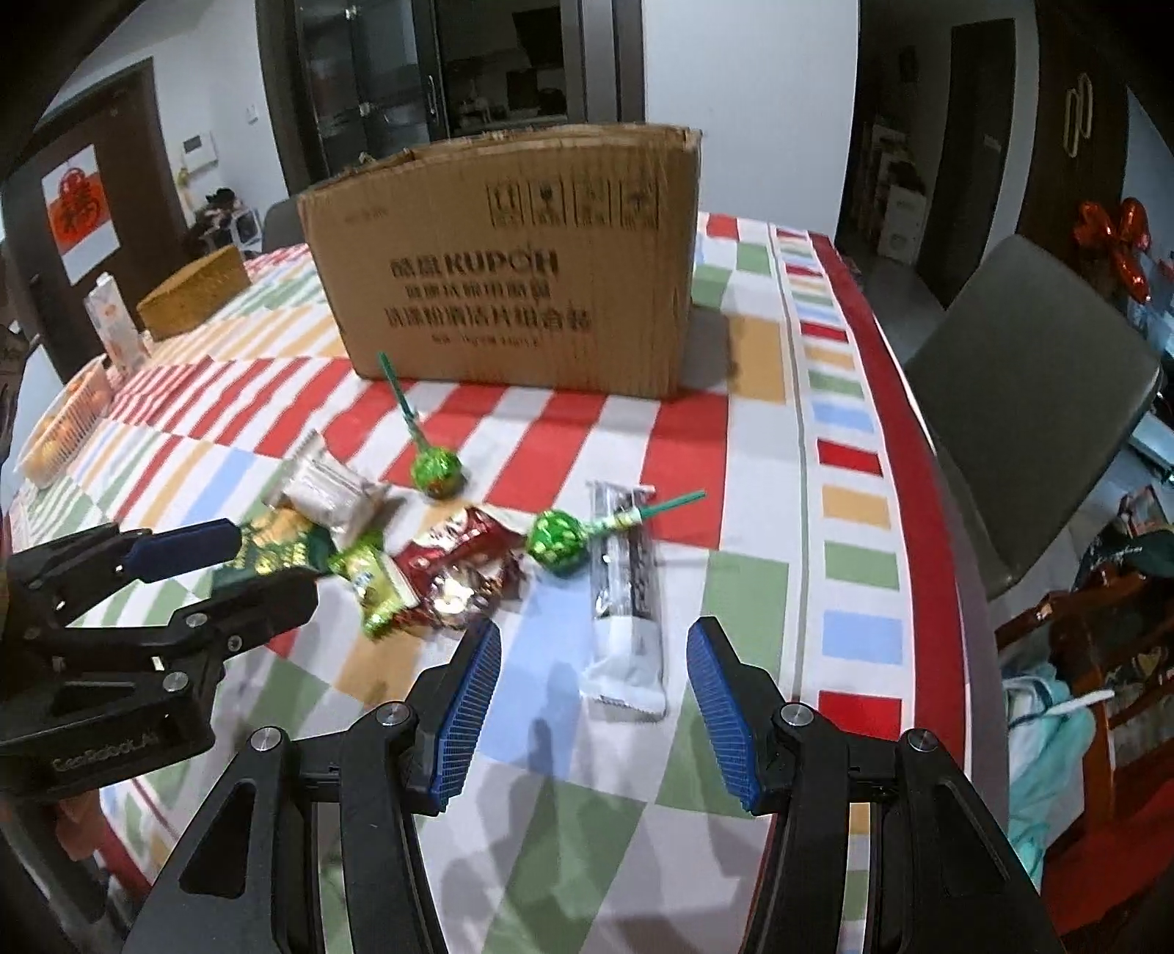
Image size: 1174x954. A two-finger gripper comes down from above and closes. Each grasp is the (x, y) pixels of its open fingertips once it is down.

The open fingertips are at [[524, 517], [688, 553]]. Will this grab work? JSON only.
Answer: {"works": true}

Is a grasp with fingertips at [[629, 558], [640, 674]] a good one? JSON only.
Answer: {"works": false, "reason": "too_narrow"}

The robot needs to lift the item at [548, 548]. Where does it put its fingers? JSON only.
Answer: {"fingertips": [[547, 608], [699, 602]]}

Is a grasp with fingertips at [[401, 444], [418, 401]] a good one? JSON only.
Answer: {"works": false, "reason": "finger_hits_object"}

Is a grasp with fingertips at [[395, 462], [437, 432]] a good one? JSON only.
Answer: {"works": true}

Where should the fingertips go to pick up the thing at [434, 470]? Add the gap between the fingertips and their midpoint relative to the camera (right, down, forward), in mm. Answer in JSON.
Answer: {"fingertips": [[393, 454], [439, 423]], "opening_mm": 31, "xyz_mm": [-94, -36, 226]}

